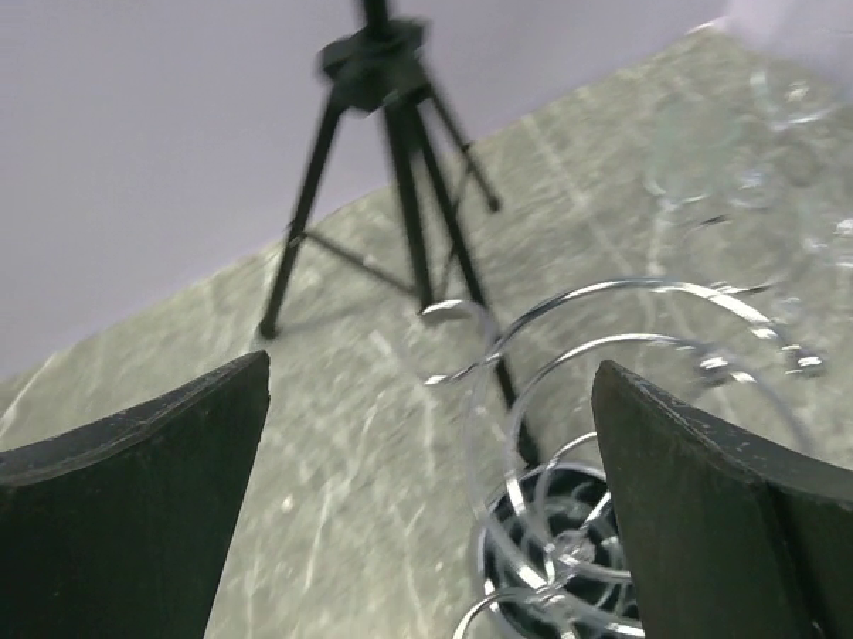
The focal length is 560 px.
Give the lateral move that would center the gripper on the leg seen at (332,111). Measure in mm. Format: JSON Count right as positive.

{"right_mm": -67}

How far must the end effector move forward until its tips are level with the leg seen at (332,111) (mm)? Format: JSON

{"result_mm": 210}

